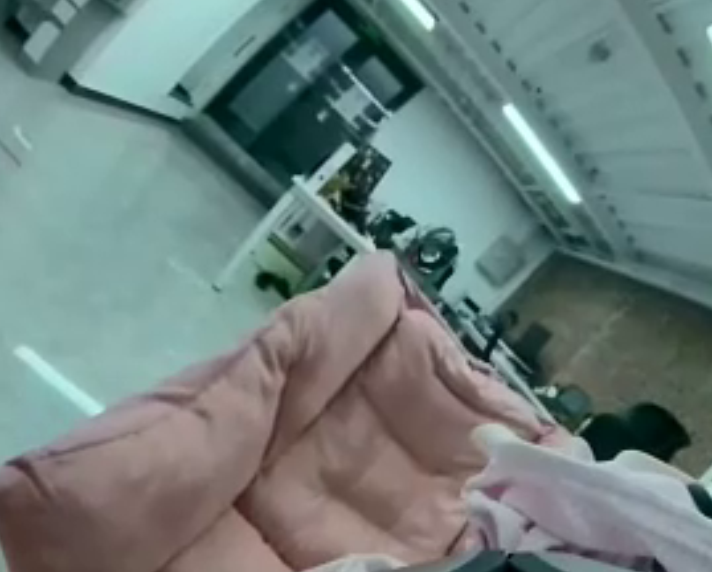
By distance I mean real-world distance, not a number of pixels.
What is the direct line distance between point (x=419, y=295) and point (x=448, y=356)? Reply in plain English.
Around 0.15 metres.
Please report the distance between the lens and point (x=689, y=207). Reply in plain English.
Roughly 2.68 metres from the viewpoint.
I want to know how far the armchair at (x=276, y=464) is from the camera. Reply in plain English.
0.63 metres or so.
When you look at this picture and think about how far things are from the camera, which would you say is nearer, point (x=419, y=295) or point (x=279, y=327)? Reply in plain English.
Point (x=279, y=327), I think.
